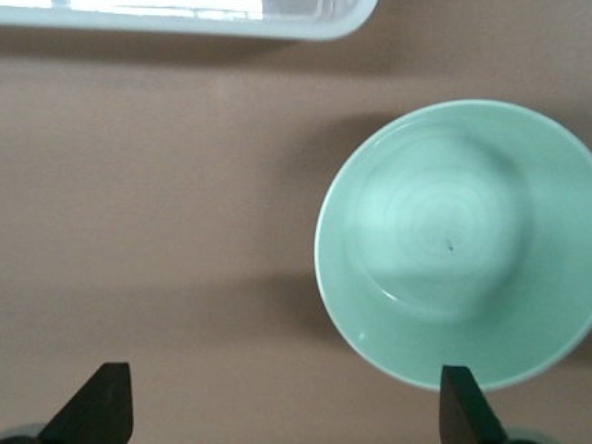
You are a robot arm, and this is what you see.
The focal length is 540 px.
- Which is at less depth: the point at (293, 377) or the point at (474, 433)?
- the point at (474, 433)
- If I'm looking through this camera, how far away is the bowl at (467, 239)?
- 25 cm
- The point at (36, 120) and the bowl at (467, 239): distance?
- 20 cm
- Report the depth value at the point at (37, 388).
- 27 cm
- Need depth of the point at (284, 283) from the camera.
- 26 cm
